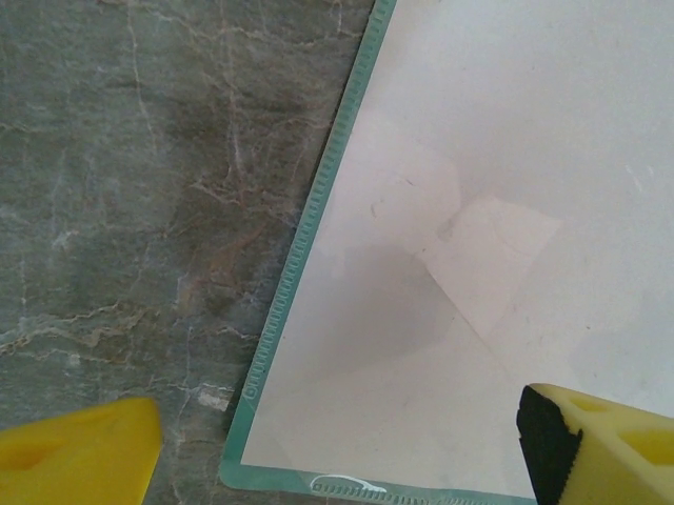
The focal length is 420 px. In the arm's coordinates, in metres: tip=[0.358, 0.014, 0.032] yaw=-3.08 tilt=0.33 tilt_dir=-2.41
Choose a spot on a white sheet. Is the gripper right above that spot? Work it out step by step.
White sheet: pixel (490, 258)
Where the gripper would land: (319, 365)
Offset right in the picture ~ 0.049 m
Offset up in the picture ~ 0.026 m
Picture right, in the arm's axes = (cos(yaw), sin(yaw)) = (cos(-3.08), sin(-3.08)) = (-0.998, -0.062)
Picture up, in the arm's axes = (-sin(yaw), cos(yaw)) = (0.062, -0.998)
Move = offset right * picture right + offset up * picture up = 0.049 * (-0.998, -0.062) + 0.026 * (0.062, -0.998) = (-0.047, -0.029) m
Target = tip + move = (0.358, 0.014) + (-0.047, -0.029) = (0.311, -0.015) m
Distance to move = sqrt((-0.047)**2 + (-0.029)**2) = 0.055 m
Lined up (within 0.02 m)? 0.055 >= 0.02, so no
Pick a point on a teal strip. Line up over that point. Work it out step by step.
Teal strip: pixel (237, 476)
Where the gripper would land: (319, 365)
Offset right in the picture ~ -0.024 m
Offset up in the picture ~ -0.032 m
Picture right, in the arm's axes = (cos(yaw), sin(yaw)) = (cos(-3.08), sin(-3.08)) = (-0.998, -0.062)
Picture up, in the arm's axes = (-sin(yaw), cos(yaw)) = (0.062, -0.998)
Move = offset right * picture right + offset up * picture up = -0.024 * (-0.998, -0.062) + (-0.032) * (0.062, -0.998) = (0.022, 0.033) m
Target = tip + move = (0.358, 0.014) + (0.022, 0.033) = (0.380, 0.047) m
Distance to move = sqrt(0.022**2 + 0.033**2) = 0.040 m
Lined up before moving (within 0.02 m)? 0.040 >= 0.02, so no
